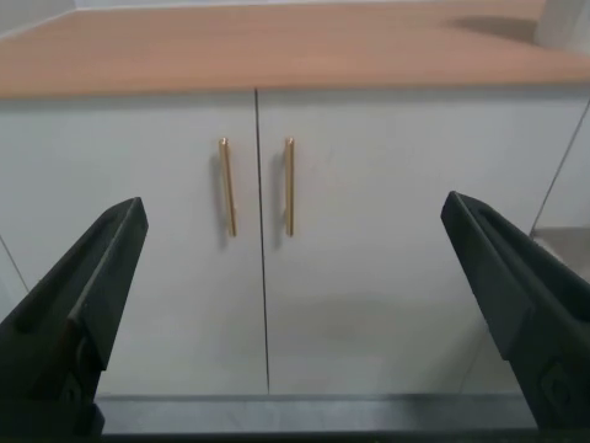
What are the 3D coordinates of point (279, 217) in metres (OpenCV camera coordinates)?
(-0.024, -0.006, 0.575)

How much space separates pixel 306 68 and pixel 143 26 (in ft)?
1.400

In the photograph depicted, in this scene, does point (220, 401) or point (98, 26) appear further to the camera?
point (220, 401)

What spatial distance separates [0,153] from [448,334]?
2.580 ft

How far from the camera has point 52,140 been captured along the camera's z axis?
0.473m

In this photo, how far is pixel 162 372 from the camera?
805mm

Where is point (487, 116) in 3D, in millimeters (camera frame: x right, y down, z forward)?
(231, -127, 499)

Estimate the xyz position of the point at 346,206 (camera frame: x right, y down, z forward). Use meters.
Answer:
(0.070, -0.021, 0.570)

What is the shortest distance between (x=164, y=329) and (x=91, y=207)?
0.934 feet

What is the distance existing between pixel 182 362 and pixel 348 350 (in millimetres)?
333

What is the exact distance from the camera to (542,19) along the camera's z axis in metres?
0.540

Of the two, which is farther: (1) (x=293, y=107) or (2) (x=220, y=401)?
(2) (x=220, y=401)

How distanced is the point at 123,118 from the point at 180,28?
345mm

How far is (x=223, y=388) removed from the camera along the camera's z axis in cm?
86.2

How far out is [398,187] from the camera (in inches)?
21.93

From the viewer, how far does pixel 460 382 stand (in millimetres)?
892

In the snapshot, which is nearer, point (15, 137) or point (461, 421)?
point (15, 137)

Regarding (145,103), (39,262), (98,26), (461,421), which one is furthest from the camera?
(461,421)

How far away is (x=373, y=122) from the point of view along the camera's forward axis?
1.615ft

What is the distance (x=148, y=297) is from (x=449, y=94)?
54.0 cm

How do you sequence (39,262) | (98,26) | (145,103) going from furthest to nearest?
(98,26) → (39,262) → (145,103)

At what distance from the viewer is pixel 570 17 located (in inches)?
19.71

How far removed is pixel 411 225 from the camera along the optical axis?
1.972 feet
